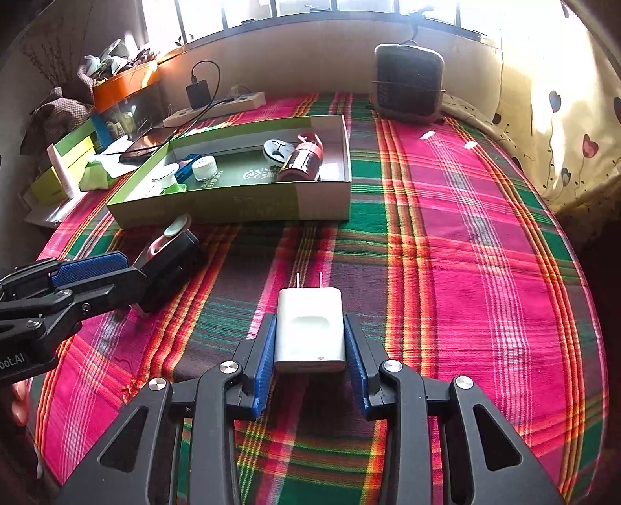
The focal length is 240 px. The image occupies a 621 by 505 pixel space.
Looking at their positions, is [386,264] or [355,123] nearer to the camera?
[386,264]

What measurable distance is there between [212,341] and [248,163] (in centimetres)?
20.3

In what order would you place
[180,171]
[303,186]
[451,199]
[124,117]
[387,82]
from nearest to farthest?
[303,186] < [451,199] < [180,171] < [387,82] < [124,117]

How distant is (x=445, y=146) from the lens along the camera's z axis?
27.1 cm

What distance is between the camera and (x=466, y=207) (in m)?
0.184

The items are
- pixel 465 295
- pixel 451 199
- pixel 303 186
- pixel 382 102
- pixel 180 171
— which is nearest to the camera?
pixel 465 295

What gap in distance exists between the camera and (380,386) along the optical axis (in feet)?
0.234

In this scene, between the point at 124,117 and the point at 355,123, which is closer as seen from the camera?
the point at 355,123

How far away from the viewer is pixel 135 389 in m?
0.104

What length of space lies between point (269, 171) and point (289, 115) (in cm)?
21.3

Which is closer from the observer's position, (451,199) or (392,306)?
(392,306)

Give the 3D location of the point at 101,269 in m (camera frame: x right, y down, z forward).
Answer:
(-0.136, 0.010, 0.113)

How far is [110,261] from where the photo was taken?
119 mm

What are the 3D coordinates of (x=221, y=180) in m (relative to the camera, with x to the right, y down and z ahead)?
(-0.095, -0.078, 0.239)

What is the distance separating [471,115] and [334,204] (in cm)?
41.7

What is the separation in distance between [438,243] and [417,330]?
72 mm

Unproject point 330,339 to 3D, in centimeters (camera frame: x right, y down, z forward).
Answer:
(0.9, 3.9, 10.3)

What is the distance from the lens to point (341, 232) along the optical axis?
0.569ft

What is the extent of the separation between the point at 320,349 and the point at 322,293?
29mm

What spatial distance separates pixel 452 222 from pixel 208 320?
0.644ft

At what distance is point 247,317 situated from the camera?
0.448ft

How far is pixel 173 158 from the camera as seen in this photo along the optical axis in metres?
0.292

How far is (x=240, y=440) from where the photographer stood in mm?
89
